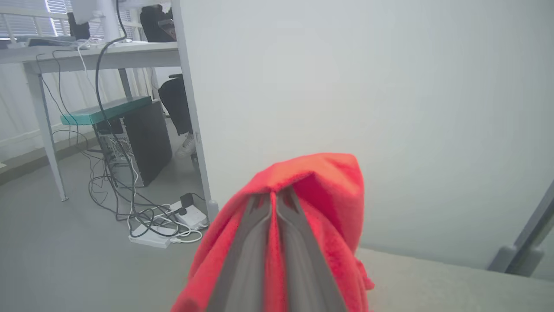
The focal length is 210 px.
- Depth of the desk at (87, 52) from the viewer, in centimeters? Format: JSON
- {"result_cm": 65.0}
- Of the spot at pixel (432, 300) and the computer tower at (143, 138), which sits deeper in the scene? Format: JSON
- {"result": "computer tower at (143, 138)"}
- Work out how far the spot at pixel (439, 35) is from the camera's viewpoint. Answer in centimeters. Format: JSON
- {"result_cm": 42.5}
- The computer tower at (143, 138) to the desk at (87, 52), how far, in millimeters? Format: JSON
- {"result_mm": 691}
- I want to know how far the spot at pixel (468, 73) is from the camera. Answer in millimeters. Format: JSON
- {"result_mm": 439}
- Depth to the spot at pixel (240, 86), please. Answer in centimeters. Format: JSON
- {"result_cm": 57.0}
